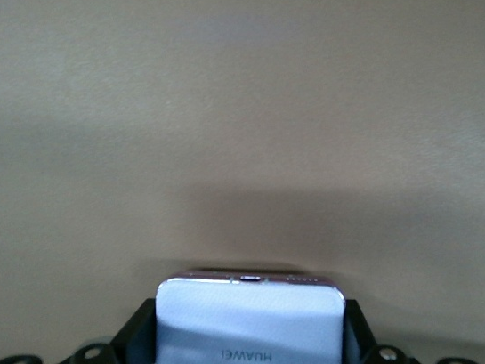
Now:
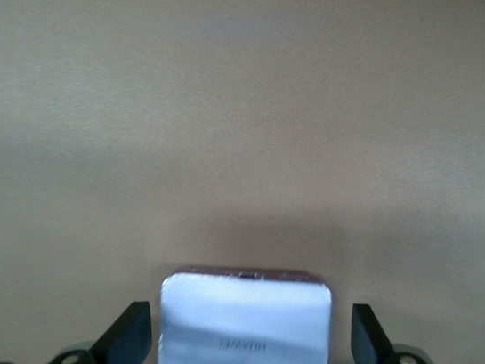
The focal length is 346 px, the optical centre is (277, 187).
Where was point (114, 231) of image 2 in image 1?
[160, 201]
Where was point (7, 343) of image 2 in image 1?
[56, 313]
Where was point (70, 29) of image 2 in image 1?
out of view
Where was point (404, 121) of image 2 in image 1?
[460, 86]
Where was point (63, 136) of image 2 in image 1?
[106, 102]
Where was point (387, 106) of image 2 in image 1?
[443, 70]
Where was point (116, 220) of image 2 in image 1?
[162, 189]
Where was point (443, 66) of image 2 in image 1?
out of view
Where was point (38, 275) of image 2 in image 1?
[84, 246]
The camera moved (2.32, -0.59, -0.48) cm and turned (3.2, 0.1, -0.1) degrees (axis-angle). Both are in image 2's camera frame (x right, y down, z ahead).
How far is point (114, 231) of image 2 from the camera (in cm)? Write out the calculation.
Match in image 1: (160, 201)
Lens distortion: small
Corrected for the turn = (160, 201) rotated by (-3.2, -0.1, 0.1) degrees = (159, 220)
Disparity in x = 159 - 114 = 45 px
Pixels from centre = 159 - 277 = -118 px
Depth = (focal length × move right - pixels from centre × move ahead) / disparity = (346 × 2.32 - (-118) × (-0.48)) / 45 = (802.72 - 56.64) / 45 = 746.08 / 45 = 16.6 cm
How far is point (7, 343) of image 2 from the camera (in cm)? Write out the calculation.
Match in image 1: (56, 313)
Lens distortion: small
Corrected for the turn = (56, 313) rotated by (-3.2, -0.1, 0.1) degrees = (50, 335)
Disparity in x = 50 - 7 = 43 px
Pixels from centre = 50 - 277 = -227 px
Depth = (focal length × move right - pixels from centre × move ahead) / disparity = (346 × 2.32 - (-227) × (-0.48)) / 43 = (802.72 - 108.96) / 43 = 693.76 / 43 = 16.1 cm
